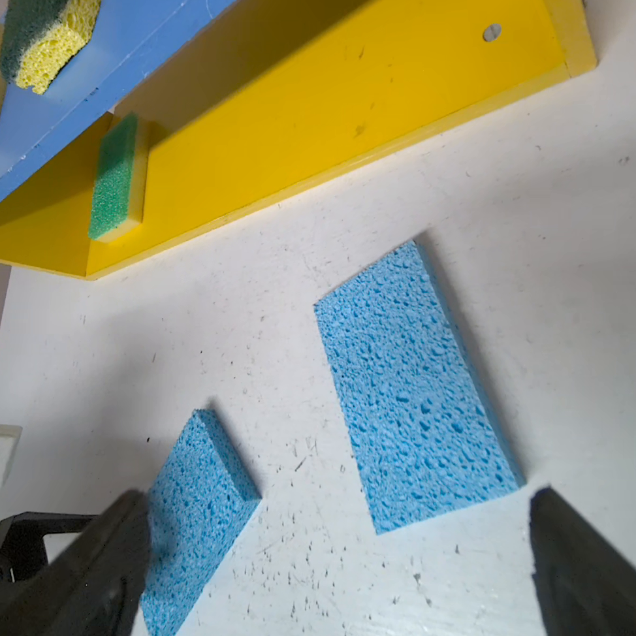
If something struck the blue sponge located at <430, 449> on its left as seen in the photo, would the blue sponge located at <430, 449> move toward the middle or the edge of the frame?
The edge.

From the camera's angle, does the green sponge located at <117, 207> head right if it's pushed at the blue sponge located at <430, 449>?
Yes.

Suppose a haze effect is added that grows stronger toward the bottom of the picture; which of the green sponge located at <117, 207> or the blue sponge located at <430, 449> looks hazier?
The blue sponge.

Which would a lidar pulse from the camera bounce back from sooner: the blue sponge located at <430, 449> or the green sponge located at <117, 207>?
The blue sponge.

